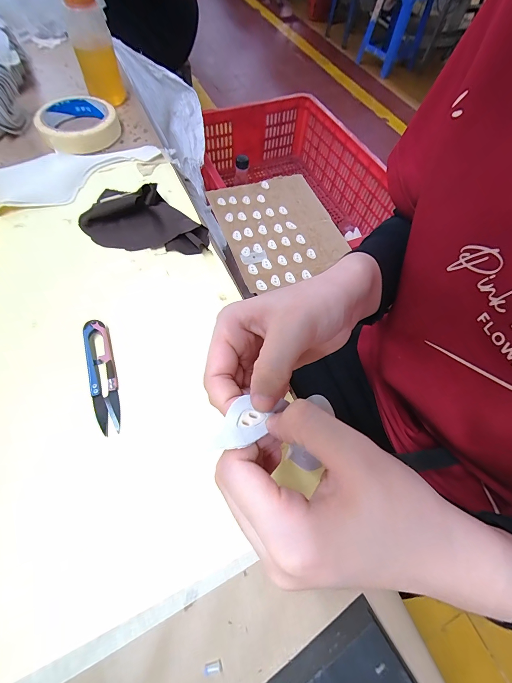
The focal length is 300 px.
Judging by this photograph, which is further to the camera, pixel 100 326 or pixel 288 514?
pixel 100 326

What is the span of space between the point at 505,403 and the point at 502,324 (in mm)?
56

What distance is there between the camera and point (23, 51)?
19.47 inches

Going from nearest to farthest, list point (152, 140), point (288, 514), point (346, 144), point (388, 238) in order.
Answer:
point (288, 514) → point (388, 238) → point (152, 140) → point (346, 144)

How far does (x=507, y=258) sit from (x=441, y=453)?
0.190 meters

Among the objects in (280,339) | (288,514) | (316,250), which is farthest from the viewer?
(316,250)

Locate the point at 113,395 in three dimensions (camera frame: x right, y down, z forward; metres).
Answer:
(-0.116, 0.044, 0.241)

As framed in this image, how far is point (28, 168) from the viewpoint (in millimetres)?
348

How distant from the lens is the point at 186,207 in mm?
426

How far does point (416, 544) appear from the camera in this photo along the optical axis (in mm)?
124

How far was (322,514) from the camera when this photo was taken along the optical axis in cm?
11.9

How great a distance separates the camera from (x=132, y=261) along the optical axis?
0.315 meters

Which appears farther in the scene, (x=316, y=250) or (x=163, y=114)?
(x=163, y=114)

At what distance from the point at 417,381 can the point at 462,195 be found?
0.155 meters

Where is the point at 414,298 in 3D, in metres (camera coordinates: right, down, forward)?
(0.143, -0.038, 0.268)

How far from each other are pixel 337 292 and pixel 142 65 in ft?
2.389

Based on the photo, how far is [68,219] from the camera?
1.082ft

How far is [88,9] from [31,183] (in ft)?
0.758

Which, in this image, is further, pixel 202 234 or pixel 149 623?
pixel 202 234

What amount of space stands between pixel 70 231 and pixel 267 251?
35.9 centimetres

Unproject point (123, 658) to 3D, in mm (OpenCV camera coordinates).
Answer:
(-78, 186, 170)

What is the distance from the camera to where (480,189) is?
20.2 centimetres

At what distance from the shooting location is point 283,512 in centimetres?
12.0
